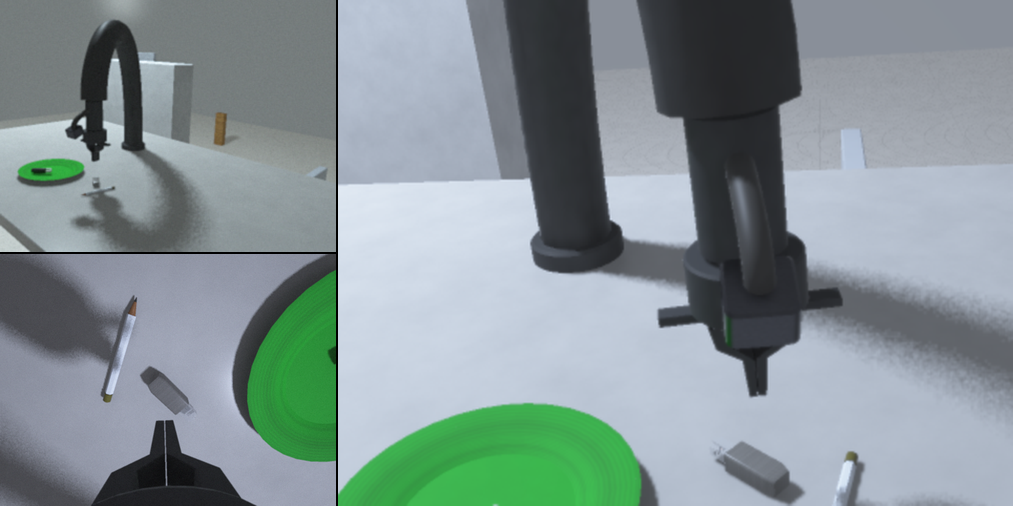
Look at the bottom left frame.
depth at the plug at x=171, y=396 - 0.15 m
camera depth of the pencil at x=120, y=352 - 0.14 m
Euclidean distance the pencil at x=120, y=352 to point x=254, y=372 - 0.11 m
point x=254, y=372 distance from lens - 0.14 m
the plug at x=171, y=396 distance from point x=49, y=348 - 0.11 m
direct distance point x=310, y=288–point x=239, y=271 - 0.05 m
